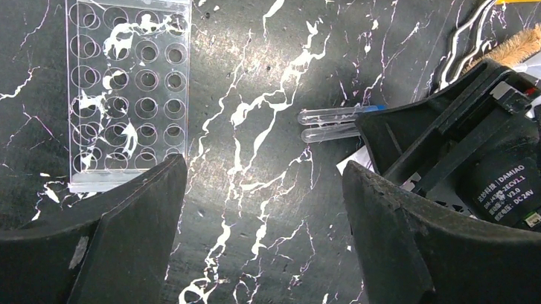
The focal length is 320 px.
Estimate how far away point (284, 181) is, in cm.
29.2
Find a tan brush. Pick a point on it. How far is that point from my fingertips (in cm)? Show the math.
Where the fingertips would meet: pixel (261, 167), depth ≈ 14.9 cm
Tan brush: pixel (531, 39), depth ≈ 31.5 cm
Ahead = object depth - fingertip depth = 31.5 - 14.9 = 16.6 cm
Right of the fingertips ≈ 26.5 cm
Down from the fingertips ≈ -10.6 cm
Total distance = √(ahead² + right² + down²) = √(16.6² + 26.5² + (-10.6)²) = 33.0 cm
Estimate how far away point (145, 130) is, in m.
0.25
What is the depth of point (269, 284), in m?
0.31
